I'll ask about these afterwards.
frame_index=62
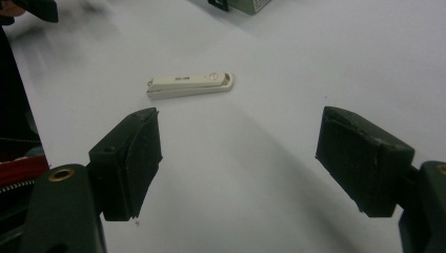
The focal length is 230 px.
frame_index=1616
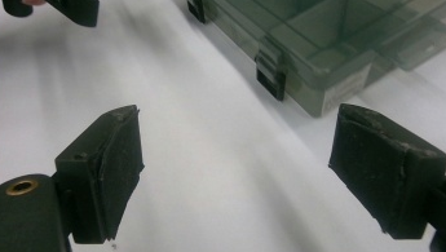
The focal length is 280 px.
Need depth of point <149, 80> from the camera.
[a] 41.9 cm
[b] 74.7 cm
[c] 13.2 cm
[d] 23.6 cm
d

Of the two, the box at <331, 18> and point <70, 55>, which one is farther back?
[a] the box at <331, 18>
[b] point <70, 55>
b

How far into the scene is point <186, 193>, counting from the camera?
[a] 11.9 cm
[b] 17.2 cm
b

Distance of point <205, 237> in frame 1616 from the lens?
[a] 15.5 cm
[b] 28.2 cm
a

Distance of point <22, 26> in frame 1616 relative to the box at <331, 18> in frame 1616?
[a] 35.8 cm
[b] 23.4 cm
a

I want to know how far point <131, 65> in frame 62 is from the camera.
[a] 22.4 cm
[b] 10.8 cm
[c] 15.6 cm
a

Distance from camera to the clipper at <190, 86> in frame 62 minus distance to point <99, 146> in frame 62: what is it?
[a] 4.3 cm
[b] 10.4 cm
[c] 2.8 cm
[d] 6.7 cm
b

